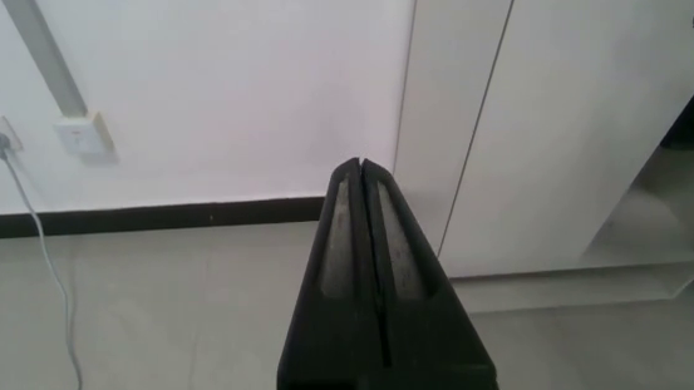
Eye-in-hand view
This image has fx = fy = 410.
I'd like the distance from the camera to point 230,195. Approximately 70.7 centimeters.
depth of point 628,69 Maybe 37.5 centimeters.
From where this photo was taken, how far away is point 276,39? That's 54.0 centimeters.
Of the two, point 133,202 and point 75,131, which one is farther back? Point 133,202, I'd say.
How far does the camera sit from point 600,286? I'd estimate 72.1 centimeters.
